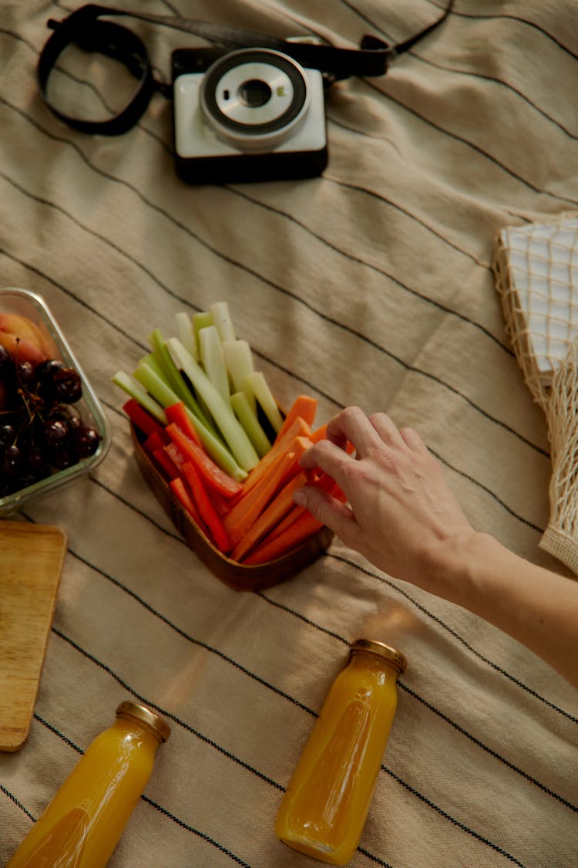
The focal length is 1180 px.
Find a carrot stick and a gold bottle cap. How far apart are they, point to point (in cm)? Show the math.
Carrot stick: pixel (257, 499), depth ≈ 81.8 cm
Gold bottle cap: pixel (381, 651), depth ≈ 79.0 cm
Offset in the image plane ≈ 13.1 cm
Depth offset = 81.8 - 79.0 = 2.8 cm
Straight-line distance = sqrt(offset in the image plane^2 + depth offset^2) = sqrt(13.1^2 + 2.8^2) = 13.4 cm
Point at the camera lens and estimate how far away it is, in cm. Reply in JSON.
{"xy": [255, 98], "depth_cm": 94.3}
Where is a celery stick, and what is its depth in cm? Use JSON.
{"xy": [215, 407], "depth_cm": 84.8}
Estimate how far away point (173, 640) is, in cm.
85.8
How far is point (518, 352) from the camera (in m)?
0.912
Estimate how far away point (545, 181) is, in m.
0.979
